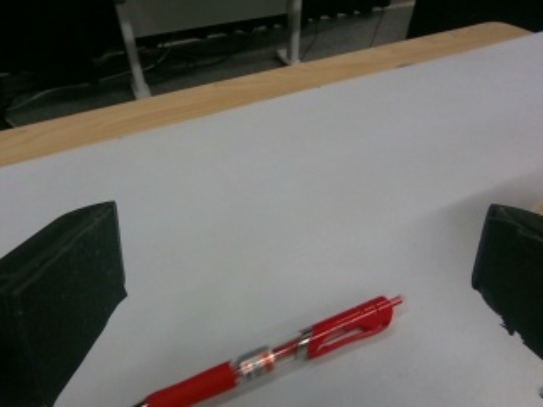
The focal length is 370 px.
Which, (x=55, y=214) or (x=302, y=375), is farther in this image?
(x=55, y=214)

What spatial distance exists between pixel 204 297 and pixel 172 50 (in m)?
2.07

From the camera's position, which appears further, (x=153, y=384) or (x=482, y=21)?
(x=482, y=21)

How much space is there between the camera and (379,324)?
18.6 centimetres

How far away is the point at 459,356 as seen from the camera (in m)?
0.18

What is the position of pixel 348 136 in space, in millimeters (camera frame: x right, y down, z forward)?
(66, -57, 316)

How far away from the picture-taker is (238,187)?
268mm

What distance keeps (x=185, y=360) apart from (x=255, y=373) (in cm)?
3.6

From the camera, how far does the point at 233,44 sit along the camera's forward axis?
2.06m

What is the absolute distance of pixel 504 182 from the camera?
0.898 ft

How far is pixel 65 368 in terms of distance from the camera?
0.07 metres

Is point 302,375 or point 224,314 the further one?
point 224,314

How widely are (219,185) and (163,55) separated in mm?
1874

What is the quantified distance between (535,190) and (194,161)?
253 millimetres

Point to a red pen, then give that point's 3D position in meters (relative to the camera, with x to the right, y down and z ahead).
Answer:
(277,356), at (0.003, 0.072, 0.172)

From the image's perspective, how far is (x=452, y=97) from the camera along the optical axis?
1.203 feet

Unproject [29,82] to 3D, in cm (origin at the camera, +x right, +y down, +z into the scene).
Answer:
(-112.4, -56.4, 167.4)

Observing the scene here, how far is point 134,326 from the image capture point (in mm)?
190
